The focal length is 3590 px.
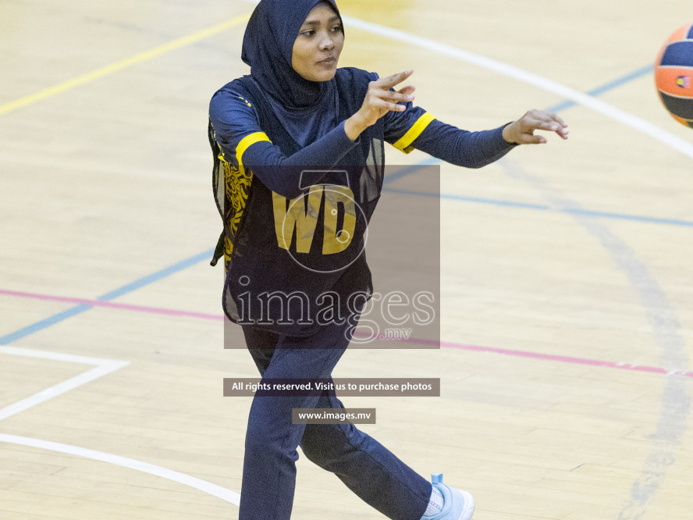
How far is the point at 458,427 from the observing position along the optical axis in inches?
580

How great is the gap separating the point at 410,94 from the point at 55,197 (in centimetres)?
994

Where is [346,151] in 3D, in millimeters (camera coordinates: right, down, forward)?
(1, -310, 10324)

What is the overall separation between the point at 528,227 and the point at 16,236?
2.71 m

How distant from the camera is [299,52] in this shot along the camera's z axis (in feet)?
35.0

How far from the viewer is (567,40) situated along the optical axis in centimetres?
2527

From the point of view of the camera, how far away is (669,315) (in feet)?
55.2

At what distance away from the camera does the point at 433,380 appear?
1556 centimetres

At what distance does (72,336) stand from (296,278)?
576 cm

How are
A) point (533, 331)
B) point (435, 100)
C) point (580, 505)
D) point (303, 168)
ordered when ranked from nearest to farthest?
point (303, 168) → point (580, 505) → point (533, 331) → point (435, 100)

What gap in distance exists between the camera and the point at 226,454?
14.3m

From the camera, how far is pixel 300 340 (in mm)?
10982

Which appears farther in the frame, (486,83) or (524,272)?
(486,83)

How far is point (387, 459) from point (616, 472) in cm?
235

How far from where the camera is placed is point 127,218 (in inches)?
765

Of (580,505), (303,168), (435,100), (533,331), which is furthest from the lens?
(435,100)

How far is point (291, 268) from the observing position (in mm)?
10914

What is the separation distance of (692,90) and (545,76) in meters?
10.4

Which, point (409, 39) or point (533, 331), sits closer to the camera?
point (533, 331)

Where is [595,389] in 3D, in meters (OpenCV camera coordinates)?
(1.06, 0.55, 15.36)

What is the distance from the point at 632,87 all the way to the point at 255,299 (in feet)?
41.3

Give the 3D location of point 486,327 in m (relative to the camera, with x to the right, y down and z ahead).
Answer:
(0.65, 0.31, 16.69)

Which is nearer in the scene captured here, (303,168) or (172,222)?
(303,168)
